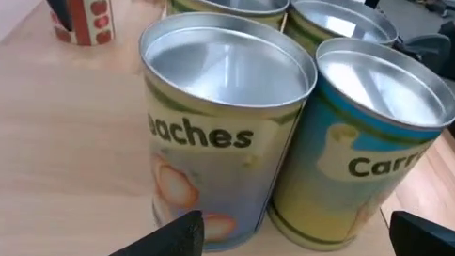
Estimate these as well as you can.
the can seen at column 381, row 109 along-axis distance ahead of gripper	0.029 metres
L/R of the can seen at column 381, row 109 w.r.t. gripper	Right
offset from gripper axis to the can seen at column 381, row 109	0.033 metres to the right, 0.035 metres up
